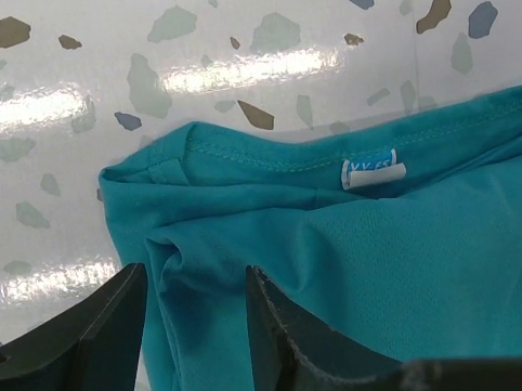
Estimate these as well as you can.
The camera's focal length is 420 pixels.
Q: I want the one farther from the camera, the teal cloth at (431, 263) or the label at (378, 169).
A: The label, I'd say.
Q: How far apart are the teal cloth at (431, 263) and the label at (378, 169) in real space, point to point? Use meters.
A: Somewhere around 0.047 meters.
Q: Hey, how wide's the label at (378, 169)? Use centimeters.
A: 1.2 centimeters wide.
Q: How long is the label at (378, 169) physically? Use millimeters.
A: Approximately 26 millimeters.
